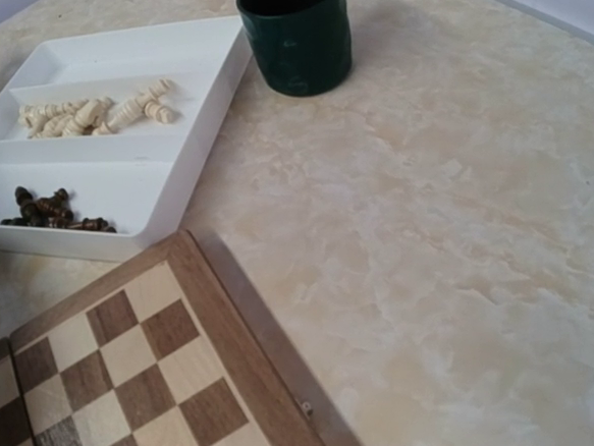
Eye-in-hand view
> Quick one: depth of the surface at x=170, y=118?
Approx. 45.0 centimetres.
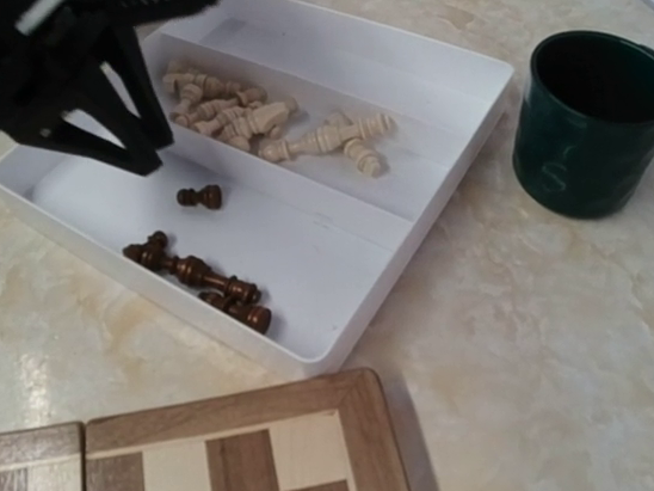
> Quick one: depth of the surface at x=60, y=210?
Approx. 39.2 centimetres.
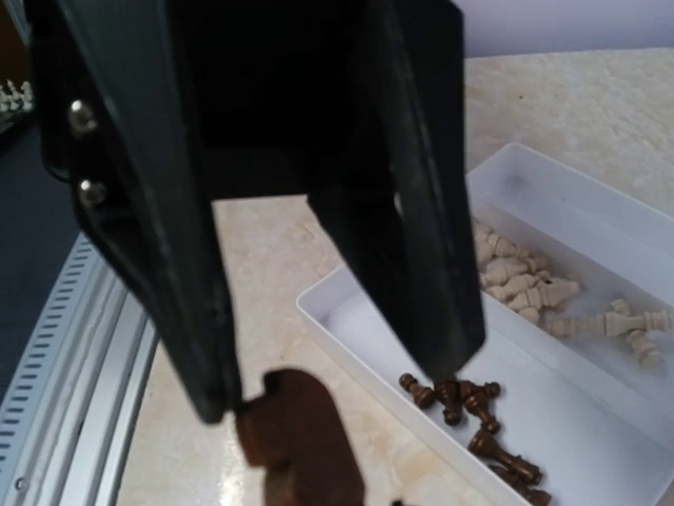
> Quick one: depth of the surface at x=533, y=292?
Approx. 38.0 centimetres.
